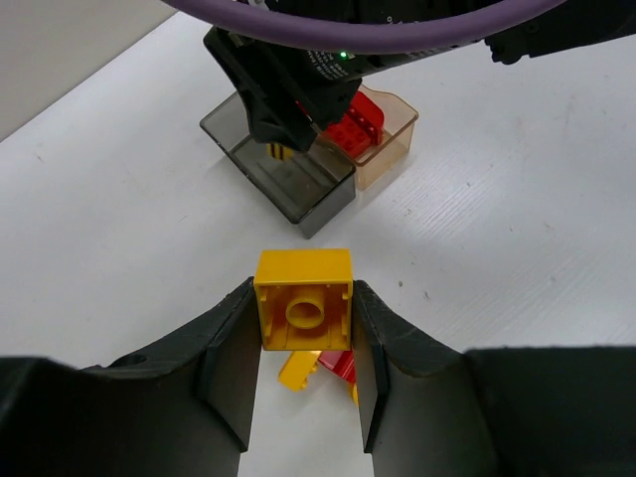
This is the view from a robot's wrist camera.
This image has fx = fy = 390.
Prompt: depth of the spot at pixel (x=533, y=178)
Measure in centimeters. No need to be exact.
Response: 40 cm.

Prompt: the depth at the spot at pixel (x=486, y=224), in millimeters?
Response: 391 mm.

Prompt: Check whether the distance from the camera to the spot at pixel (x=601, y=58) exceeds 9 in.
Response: Yes.

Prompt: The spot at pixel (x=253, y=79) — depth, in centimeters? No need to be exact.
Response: 24 cm.

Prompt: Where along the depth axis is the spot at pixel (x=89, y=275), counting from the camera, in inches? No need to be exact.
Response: 17 in.

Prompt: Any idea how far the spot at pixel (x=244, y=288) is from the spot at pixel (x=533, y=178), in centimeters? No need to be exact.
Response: 37 cm.

